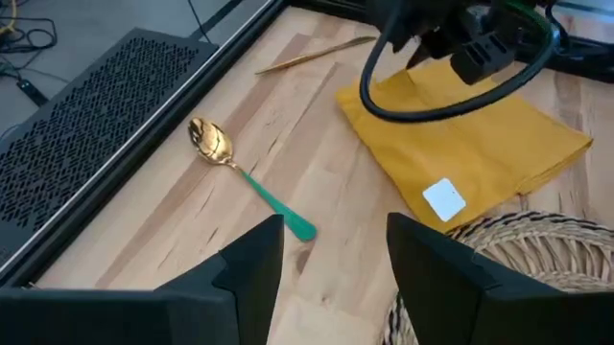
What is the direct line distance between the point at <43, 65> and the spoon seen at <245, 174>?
1907 millimeters or so.
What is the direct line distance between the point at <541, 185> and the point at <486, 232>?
107 millimeters or so.
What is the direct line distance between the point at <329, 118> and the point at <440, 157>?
148 millimeters or so.
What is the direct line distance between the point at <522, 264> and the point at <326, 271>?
195 millimeters or so.
